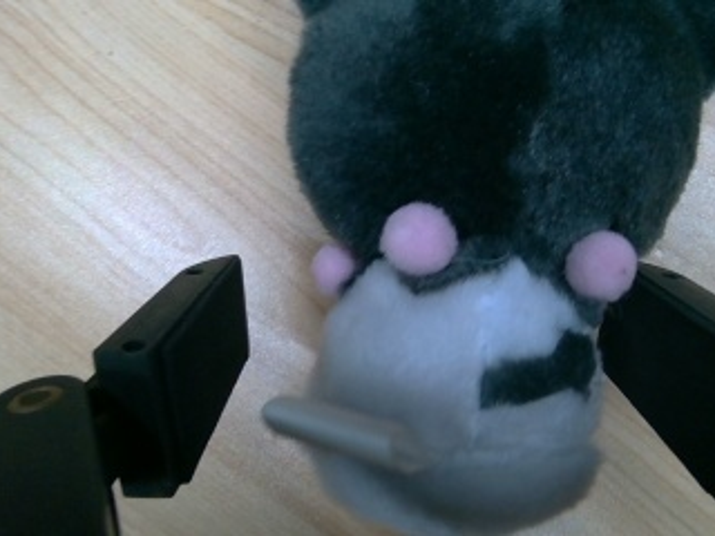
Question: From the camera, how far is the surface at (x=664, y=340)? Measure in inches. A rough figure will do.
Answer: I'd estimate 3 inches.

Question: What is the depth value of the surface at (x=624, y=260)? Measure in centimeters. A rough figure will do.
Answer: Around 6 centimeters.

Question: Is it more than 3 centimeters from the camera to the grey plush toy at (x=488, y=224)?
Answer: Yes.

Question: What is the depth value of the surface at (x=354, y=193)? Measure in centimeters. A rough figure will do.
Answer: 6 centimeters from the camera.

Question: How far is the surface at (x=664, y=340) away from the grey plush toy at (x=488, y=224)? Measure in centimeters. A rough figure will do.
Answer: I get 4 centimeters.

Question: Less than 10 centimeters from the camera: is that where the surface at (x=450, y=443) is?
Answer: Yes.

